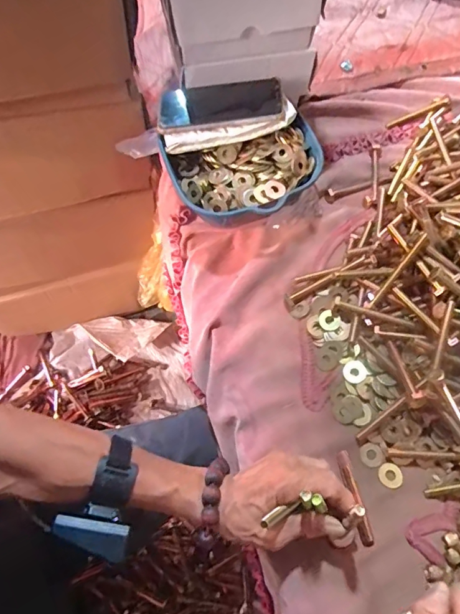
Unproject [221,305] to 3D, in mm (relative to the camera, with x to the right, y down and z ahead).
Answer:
(-9, -2, 516)

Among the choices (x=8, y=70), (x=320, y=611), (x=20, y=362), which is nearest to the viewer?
(x=320, y=611)

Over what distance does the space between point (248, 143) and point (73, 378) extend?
63.9 cm

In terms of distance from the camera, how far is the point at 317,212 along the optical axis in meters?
0.548

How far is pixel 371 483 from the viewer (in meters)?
0.452

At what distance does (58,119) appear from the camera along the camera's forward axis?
21.17 inches

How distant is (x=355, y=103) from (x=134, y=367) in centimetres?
67.3

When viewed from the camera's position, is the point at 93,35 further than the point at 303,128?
No

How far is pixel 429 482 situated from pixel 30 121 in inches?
24.45

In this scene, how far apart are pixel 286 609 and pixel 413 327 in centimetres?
31.8

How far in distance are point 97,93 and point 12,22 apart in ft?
0.376

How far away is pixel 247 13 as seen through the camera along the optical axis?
0.487 metres

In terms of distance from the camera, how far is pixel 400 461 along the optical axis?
460mm

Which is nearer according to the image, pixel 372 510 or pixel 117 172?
pixel 372 510

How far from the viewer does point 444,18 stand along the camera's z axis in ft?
2.356

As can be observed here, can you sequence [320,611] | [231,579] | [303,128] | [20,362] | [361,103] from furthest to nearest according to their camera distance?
[20,362], [231,579], [361,103], [303,128], [320,611]

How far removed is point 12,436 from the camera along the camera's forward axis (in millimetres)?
376

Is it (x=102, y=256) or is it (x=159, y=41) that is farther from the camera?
(x=102, y=256)

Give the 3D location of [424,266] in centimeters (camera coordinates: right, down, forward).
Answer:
(22.5, -4.7, 48.8)

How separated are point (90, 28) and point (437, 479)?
59.2cm

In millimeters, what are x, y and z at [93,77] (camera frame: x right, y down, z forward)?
(-156, -264, 489)

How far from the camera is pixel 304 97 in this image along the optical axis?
0.639 meters

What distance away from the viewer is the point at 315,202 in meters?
0.551
